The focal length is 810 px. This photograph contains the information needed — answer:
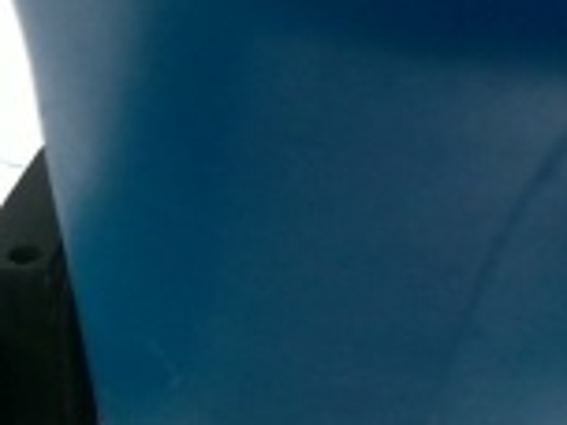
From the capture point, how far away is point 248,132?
0.156 feet

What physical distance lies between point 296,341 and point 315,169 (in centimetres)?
1.7

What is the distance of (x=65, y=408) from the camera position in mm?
79

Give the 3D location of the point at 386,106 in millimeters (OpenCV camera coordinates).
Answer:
(6, -6, 45)

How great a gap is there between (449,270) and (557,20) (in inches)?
0.77

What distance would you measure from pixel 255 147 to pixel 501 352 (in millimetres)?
26

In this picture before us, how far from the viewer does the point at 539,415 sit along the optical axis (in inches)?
2.72

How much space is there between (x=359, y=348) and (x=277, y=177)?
0.058 feet

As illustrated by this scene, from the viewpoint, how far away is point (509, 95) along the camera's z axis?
1.72 inches

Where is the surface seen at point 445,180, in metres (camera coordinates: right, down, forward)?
(0.010, -0.002, 0.049)

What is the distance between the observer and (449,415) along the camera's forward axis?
0.068 meters

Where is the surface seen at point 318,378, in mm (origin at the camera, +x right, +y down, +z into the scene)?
(3, 13, 64)

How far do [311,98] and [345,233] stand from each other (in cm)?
1.1

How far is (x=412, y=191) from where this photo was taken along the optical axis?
0.050 metres

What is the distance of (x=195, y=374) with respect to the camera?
67mm

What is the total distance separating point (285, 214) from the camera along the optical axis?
0.171 feet

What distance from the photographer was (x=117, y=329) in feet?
0.222
